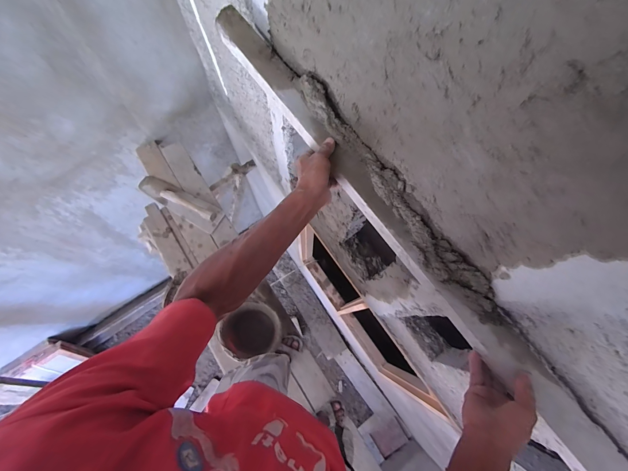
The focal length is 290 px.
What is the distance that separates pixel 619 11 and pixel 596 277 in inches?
8.60

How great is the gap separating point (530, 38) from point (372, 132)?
0.249 m

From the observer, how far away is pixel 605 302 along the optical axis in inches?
11.18

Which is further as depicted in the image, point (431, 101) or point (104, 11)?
point (104, 11)

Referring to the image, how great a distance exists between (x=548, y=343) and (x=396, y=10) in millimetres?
461

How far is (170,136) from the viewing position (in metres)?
1.732

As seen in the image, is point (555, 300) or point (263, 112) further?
point (263, 112)

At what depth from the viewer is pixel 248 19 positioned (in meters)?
0.679

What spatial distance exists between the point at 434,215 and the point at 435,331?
74.1 cm

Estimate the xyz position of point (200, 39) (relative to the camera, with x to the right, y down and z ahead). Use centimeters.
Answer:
(-50.4, -87.3, 130.6)

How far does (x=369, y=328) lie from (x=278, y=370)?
1830mm

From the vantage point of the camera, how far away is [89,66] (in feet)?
4.057

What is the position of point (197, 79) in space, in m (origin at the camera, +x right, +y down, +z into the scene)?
(-0.610, -0.814, 1.532)

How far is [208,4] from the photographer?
894 mm

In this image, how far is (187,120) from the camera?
5.636ft

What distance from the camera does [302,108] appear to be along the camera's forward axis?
20.89 inches

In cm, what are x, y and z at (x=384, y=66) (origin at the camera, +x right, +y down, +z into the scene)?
(8.3, -19.9, 34.6)

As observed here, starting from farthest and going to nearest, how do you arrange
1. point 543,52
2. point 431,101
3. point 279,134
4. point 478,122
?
point 279,134 → point 431,101 → point 478,122 → point 543,52

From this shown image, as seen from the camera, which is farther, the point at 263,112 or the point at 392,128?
the point at 263,112

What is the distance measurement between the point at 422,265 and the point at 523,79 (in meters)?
0.279

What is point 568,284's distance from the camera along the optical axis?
0.307 m

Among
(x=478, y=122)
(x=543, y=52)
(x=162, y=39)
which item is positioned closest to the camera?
(x=543, y=52)

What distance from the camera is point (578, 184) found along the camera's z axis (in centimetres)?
23.7
